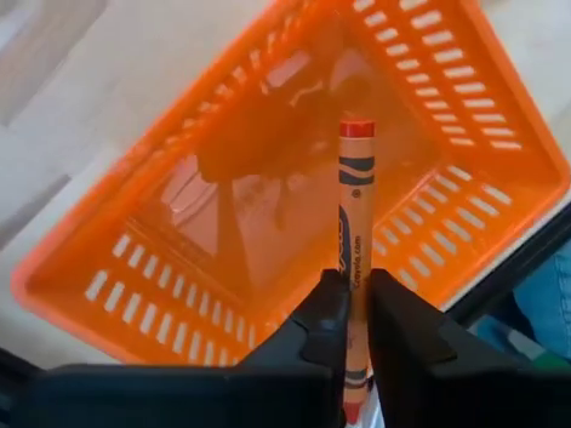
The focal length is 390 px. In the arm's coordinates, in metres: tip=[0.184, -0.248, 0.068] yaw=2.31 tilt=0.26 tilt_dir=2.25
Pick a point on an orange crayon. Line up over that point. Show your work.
Orange crayon: pixel (353, 206)
Spot straight below the gripper: (299, 202)
Offset right in the image ~ -0.006 m, ignoring height (the point only appears right of the landing spot because of the viewpoint)
Offset up in the image ~ 0.028 m
Image right, in the arm's axes = (cos(yaw), sin(yaw)) = (cos(2.31), sin(2.31)) = (-0.674, 0.739)
Image up, in the arm's axes = (-sin(yaw), cos(yaw)) = (-0.739, -0.674)
Move = offset right * image right + offset up * image up = -0.006 * (-0.674, 0.739) + 0.028 * (-0.739, -0.674) = (-0.017, -0.023) m
Target = tip + move = (0.184, -0.248) + (-0.017, -0.023) = (0.167, -0.271) m
Distance to move = sqrt((-0.017)**2 + (-0.023)**2) = 0.029 m
Lined up already (within 0.02 m)? 0.029 >= 0.02, so no
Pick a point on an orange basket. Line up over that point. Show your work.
Orange basket: pixel (466, 73)
Spot straight below the gripper: (299, 202)
Offset right in the image ~ 0.049 m
Offset up in the image ~ 0.057 m
Image right, in the arm's axes = (cos(yaw), sin(yaw)) = (cos(2.31), sin(2.31)) = (-0.674, 0.739)
Image up, in the arm's axes = (-sin(yaw), cos(yaw)) = (-0.739, -0.674)
Move = offset right * image right + offset up * image up = 0.049 * (-0.674, 0.739) + 0.057 * (-0.739, -0.674) = (-0.075, -0.002) m
Target = tip + move = (0.184, -0.248) + (-0.075, -0.002) = (0.109, -0.250) m
Distance to move = sqrt((-0.075)**2 + (-0.002)**2) = 0.075 m
Lined up already (within 0.02 m)? 0.075 >= 0.02, so no
